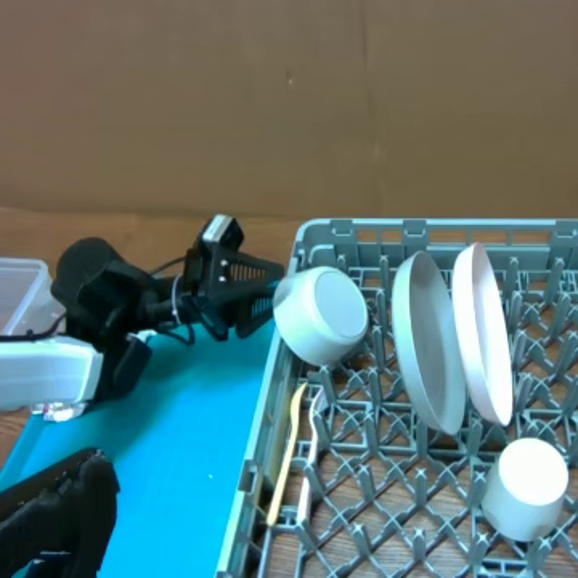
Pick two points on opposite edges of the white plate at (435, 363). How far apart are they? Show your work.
Real size ~ 16.3 cm
Opposite edges: (412, 257), (440, 431)
Size in pixels = sqrt((440 - 412)**2 + (431 - 257)**2) = 176 px
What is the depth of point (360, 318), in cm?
60.0
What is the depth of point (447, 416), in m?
0.51
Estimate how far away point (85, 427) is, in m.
0.63
